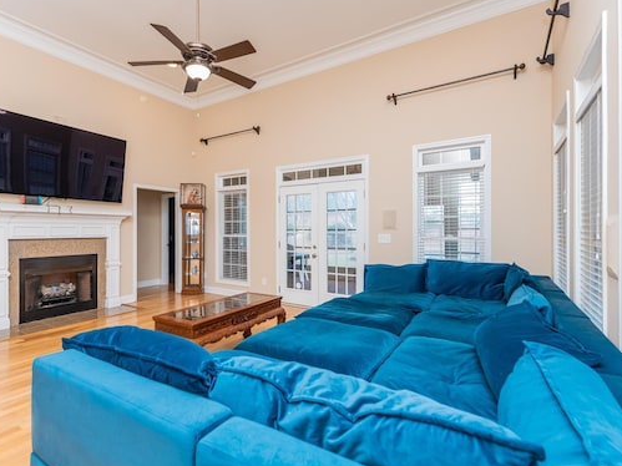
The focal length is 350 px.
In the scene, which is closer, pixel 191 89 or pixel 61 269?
pixel 191 89

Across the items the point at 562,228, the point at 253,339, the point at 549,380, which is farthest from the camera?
the point at 562,228

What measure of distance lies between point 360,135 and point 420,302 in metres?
2.76

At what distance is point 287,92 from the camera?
5856 mm

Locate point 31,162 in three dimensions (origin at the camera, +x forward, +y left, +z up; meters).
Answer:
(4.27, 3.67, 0.92)

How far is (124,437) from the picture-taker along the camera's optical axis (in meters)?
0.92

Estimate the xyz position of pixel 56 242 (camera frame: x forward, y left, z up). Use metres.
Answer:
(4.59, 3.60, -0.13)

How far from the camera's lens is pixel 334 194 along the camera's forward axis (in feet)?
17.8

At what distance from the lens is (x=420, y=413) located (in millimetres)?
742

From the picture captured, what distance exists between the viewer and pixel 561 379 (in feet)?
3.12

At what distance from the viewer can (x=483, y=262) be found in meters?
4.36

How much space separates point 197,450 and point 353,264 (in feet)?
15.0

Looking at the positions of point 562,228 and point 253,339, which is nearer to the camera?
point 253,339

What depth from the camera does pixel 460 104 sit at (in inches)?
180

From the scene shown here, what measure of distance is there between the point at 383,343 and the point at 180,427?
160 centimetres

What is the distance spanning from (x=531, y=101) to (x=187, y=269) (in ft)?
19.4

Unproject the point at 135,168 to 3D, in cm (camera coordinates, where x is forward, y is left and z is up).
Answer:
(574, 304, 110)

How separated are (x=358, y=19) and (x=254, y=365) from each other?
4.82 metres

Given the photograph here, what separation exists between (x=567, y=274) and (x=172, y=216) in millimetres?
7202

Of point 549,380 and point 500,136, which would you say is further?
point 500,136

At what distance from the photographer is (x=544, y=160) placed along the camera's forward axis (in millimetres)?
4189

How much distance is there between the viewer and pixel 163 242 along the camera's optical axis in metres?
7.68

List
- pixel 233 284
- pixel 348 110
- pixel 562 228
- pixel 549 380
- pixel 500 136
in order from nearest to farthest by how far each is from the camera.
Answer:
1. pixel 549 380
2. pixel 562 228
3. pixel 500 136
4. pixel 348 110
5. pixel 233 284
